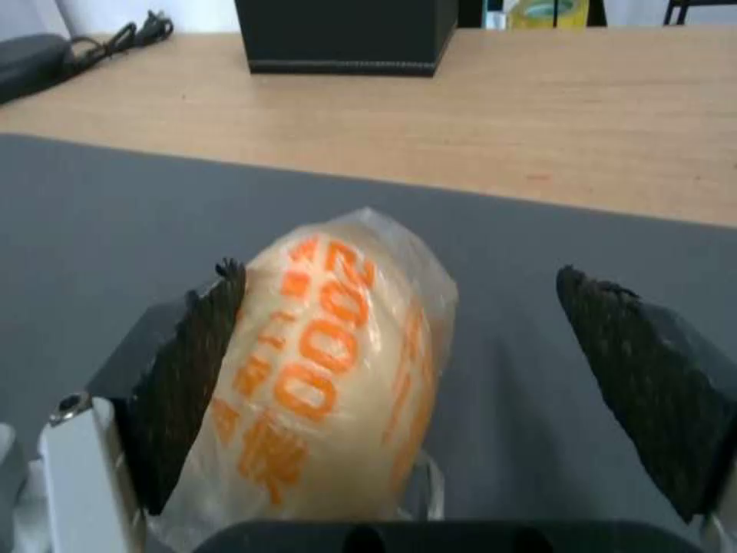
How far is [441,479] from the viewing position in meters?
0.12

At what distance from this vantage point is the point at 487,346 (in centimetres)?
15.3

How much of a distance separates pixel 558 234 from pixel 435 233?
2.41 inches

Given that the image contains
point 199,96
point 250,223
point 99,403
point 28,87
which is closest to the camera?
point 99,403

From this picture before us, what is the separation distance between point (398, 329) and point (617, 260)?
0.408ft

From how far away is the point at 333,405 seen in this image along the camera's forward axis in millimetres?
98

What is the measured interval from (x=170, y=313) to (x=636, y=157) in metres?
0.26

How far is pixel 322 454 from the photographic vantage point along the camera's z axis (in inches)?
3.77

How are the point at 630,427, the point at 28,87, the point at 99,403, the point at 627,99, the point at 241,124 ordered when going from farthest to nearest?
the point at 28,87 > the point at 241,124 > the point at 627,99 > the point at 630,427 > the point at 99,403

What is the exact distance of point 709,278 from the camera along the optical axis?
16.0 centimetres

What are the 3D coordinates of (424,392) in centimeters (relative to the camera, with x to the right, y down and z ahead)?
(1.6, 2.6, 11.4)

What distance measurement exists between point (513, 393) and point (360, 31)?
290mm

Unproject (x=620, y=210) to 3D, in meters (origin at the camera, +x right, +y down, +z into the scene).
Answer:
(0.132, -0.026, 0.196)

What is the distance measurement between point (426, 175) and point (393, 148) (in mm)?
38

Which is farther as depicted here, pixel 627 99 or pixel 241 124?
pixel 241 124

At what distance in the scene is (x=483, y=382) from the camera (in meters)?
0.14

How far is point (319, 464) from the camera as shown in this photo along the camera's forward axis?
0.10 m

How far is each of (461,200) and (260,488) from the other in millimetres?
160

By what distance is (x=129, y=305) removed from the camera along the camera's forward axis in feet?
0.63

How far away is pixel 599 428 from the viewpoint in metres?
0.13

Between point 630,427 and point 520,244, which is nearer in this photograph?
point 630,427

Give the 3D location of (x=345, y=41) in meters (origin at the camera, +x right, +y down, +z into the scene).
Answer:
(-0.024, -0.165, 0.348)

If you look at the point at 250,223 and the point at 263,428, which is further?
the point at 250,223
